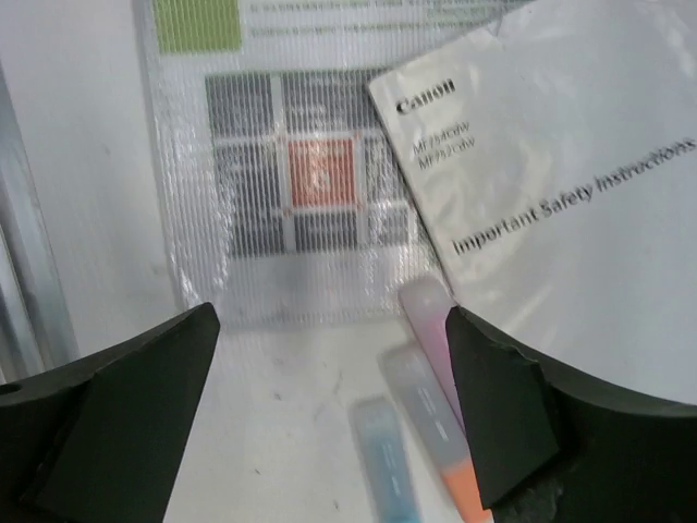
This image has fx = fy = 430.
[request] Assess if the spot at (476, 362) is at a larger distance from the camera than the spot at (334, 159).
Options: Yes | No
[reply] No
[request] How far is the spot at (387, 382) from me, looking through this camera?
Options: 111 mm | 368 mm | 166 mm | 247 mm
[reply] 247 mm
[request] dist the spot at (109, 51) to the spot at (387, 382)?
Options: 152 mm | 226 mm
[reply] 226 mm
